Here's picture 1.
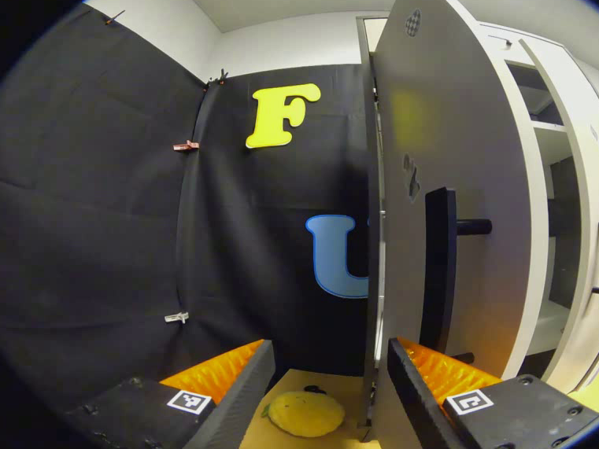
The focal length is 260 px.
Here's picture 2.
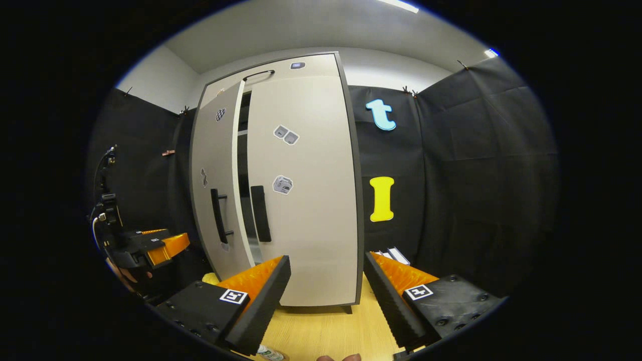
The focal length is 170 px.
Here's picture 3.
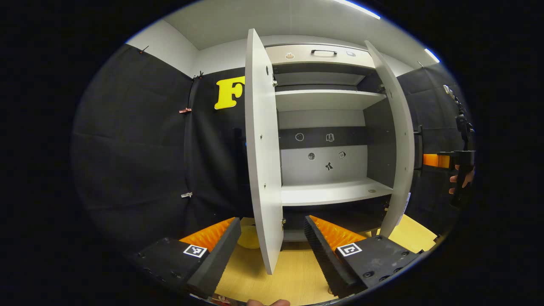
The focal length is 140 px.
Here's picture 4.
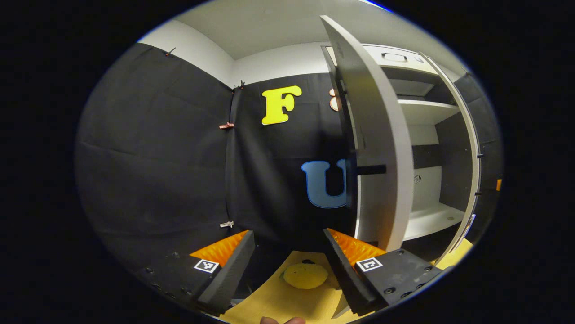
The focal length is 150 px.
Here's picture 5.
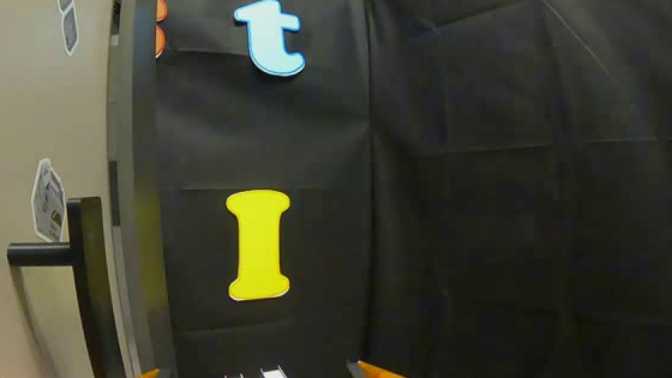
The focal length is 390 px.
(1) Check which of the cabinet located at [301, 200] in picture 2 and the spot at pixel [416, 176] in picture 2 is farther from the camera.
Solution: The spot at pixel [416, 176] in picture 2.
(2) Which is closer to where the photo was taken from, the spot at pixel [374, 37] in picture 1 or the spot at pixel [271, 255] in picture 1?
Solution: The spot at pixel [374, 37] in picture 1.
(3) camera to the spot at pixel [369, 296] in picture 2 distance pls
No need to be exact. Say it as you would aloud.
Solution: Fifty-four centimetres.
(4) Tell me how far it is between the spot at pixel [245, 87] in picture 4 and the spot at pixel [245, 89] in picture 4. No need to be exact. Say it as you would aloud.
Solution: Four centimetres.
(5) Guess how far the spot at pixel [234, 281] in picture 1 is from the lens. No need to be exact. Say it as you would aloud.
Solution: Ninety centimetres.
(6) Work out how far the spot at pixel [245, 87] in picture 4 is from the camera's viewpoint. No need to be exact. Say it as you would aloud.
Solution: Ninety-eight centimetres.
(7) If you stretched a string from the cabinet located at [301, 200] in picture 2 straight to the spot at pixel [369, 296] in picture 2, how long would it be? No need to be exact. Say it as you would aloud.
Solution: Sixty-three centimetres.
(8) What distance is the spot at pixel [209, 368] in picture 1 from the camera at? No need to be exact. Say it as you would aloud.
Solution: Eleven centimetres.
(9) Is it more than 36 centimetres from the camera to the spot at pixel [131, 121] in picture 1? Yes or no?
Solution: Yes.
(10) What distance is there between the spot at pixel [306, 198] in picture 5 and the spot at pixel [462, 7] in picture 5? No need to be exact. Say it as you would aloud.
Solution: Seventy-eight centimetres.
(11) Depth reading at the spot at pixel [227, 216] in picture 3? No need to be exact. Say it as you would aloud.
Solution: Ninety-nine centimetres.
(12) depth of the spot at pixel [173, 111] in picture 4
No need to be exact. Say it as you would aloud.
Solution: Fifty-one centimetres.
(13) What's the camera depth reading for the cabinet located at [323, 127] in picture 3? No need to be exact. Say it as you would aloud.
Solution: Sixty-nine centimetres.
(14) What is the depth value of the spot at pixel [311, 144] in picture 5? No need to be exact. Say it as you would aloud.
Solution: One hundred thirteen centimetres.
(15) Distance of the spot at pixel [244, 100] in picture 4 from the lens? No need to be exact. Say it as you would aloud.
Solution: Ninety-six centimetres.
